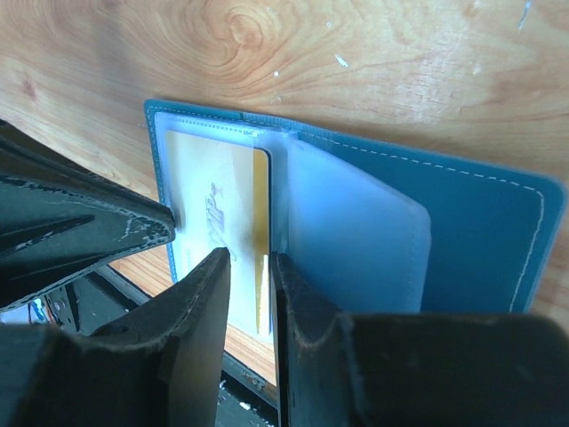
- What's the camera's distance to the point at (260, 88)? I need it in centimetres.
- 13.5cm.
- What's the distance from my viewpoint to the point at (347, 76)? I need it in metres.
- 0.114m.
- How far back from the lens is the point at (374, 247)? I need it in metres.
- 0.105m.
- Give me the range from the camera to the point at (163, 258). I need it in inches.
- 8.7in.
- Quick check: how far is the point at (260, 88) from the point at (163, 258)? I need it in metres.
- 0.127m.
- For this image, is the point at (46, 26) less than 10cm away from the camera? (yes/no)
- No.
